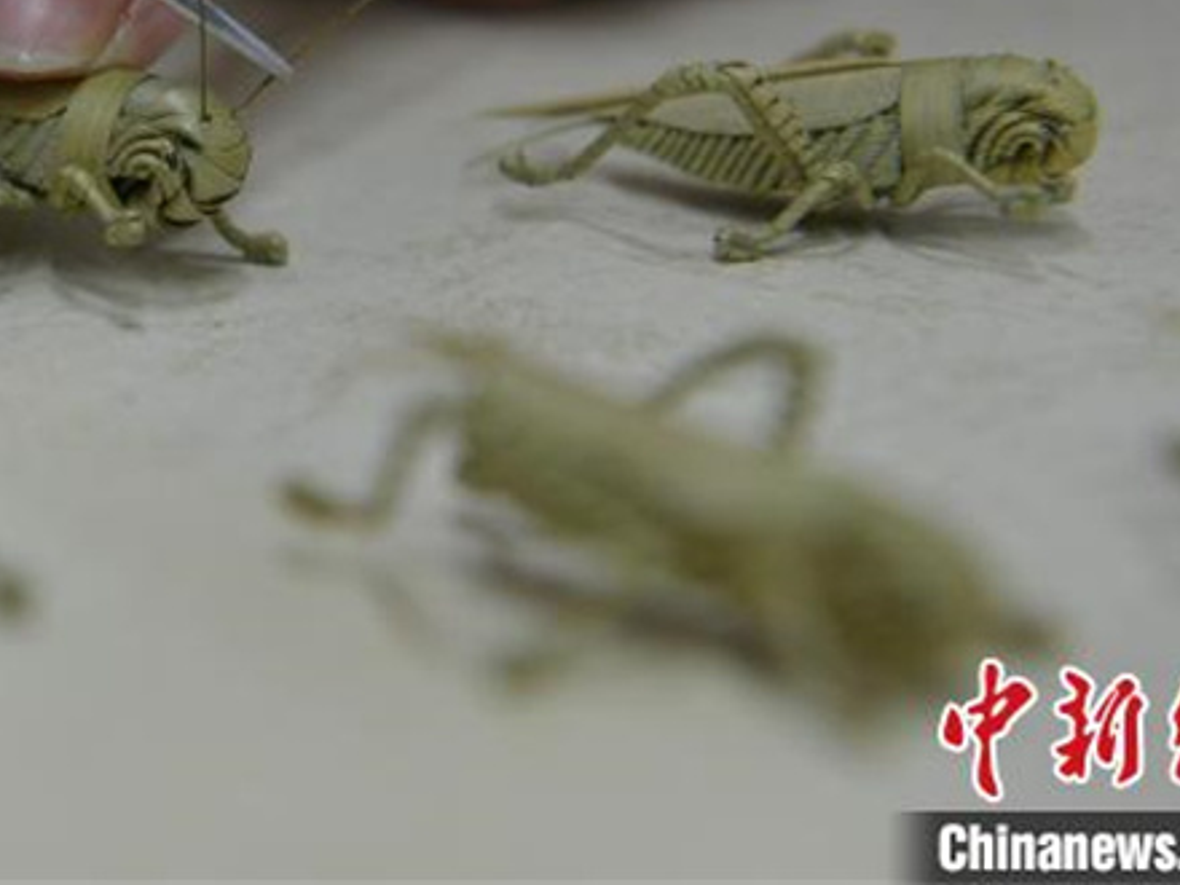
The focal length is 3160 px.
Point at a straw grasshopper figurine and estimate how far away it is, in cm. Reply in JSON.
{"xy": [706, 518], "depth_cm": 16.9}
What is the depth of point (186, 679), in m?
0.169
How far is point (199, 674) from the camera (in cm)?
17.0
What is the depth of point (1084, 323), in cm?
20.4
